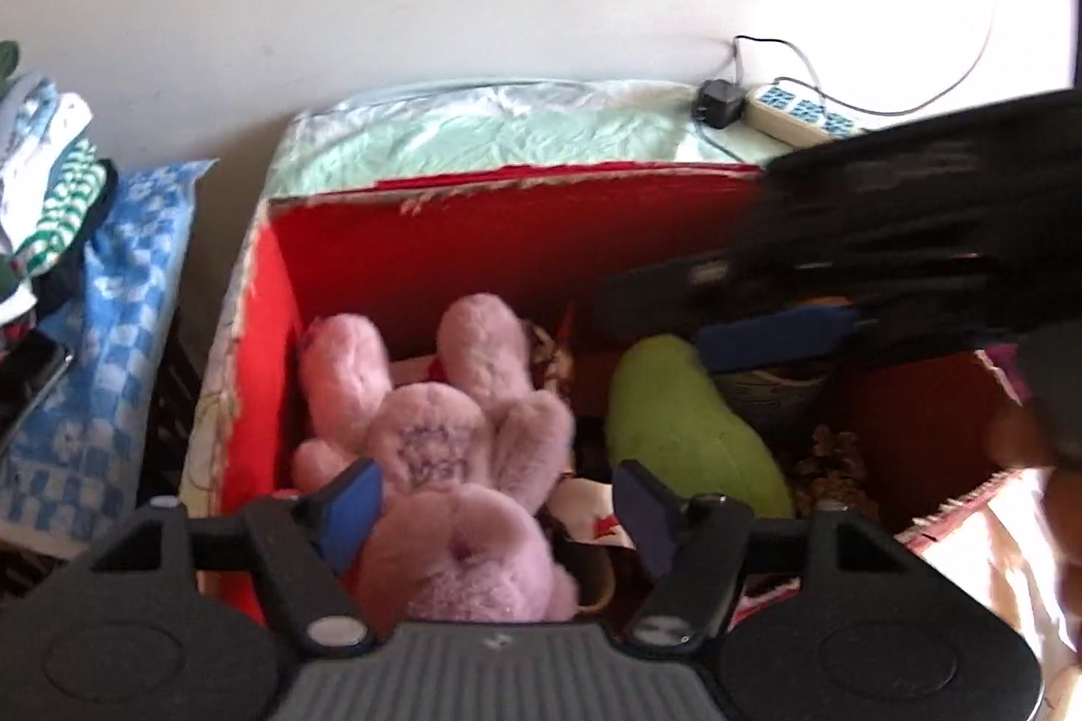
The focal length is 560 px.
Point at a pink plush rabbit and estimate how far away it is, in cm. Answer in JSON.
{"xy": [442, 458], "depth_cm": 17.6}
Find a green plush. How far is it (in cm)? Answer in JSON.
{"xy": [695, 428], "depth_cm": 21.4}
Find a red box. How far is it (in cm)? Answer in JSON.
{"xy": [486, 227], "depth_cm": 23.5}
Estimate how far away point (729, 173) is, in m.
0.240
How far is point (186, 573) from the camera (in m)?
0.068
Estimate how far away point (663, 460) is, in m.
0.205
